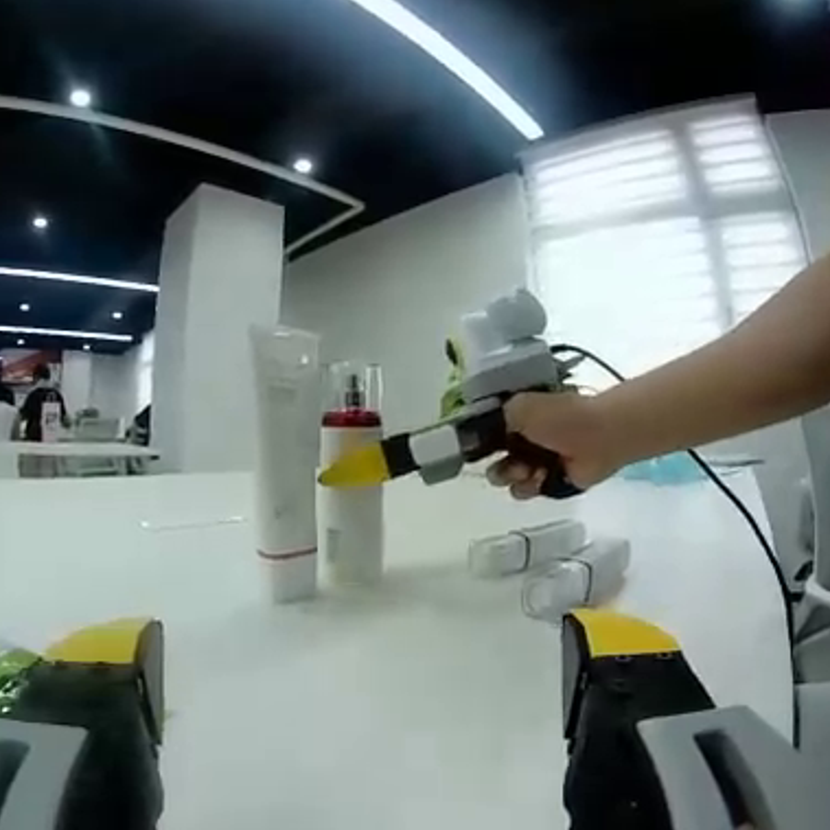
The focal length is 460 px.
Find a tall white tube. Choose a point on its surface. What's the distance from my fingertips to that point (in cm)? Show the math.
Where the fingertips would meet: pixel (345, 588), depth: about 12.4 cm
Tall white tube: pixel (283, 353), depth: about 30.0 cm
Ahead = object depth - fingertip depth = 30.0 - 12.4 = 17.6 cm
Right of the fingertips: about -4.4 cm
Down from the fingertips: about -8.7 cm
Straight-line distance = sqrt(ahead^2 + right^2 + down^2) = sqrt(17.6^2 + (-4.4)^2 + (-8.7)^2) = 20.1 cm
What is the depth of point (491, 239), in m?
2.78
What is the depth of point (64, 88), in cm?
181.9
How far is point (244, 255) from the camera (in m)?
3.10
